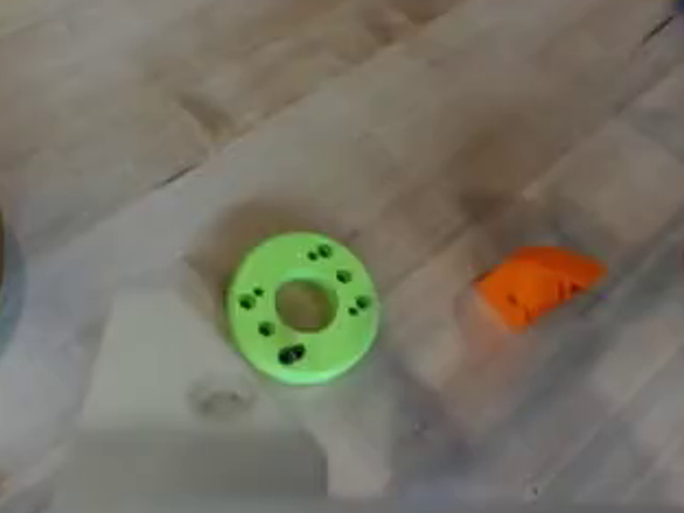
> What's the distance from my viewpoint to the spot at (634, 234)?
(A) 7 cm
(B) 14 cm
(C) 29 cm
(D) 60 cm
D
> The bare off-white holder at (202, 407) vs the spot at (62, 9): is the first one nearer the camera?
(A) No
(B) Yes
B
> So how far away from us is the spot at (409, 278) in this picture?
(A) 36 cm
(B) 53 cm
B
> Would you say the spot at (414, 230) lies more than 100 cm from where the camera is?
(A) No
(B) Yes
A
